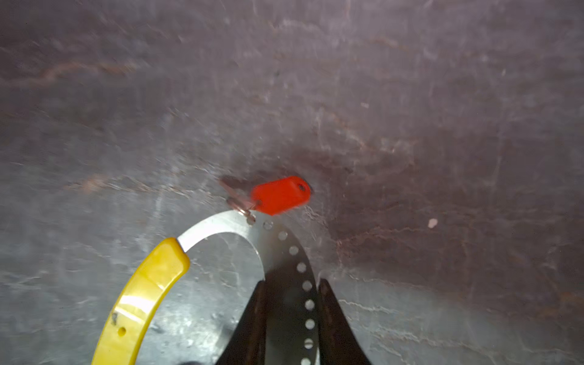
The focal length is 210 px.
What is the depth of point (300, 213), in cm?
15.8
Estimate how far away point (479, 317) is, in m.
0.140
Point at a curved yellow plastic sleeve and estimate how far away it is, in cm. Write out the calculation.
Location: (163, 268)
Edges: (120, 294), (154, 313)
Span in pixels = sqrt((154 - 120)**2 + (313 - 294)**2) = 39 px
Actual span ~ 1.7 cm
Distance = focal length * actual span / span in pixels = 210 * 1.7 / 39 = 9.2 cm
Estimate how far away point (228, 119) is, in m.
0.173
